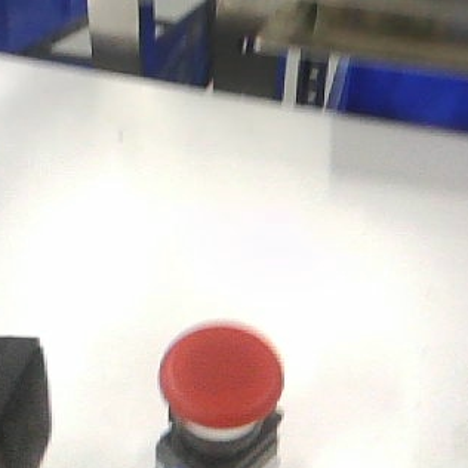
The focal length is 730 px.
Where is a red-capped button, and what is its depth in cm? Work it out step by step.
Location: (221, 373)
Edges: (160, 376), (282, 376)
Span in pixels = 282 − 160 = 122 px
Real span ≈ 3.4 cm
Depth = focal length × real span ÷ span in pixels = 730 × 3.4 ÷ 122 = 20.3 cm
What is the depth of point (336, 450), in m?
0.268
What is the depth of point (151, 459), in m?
0.265
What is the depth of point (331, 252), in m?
0.367
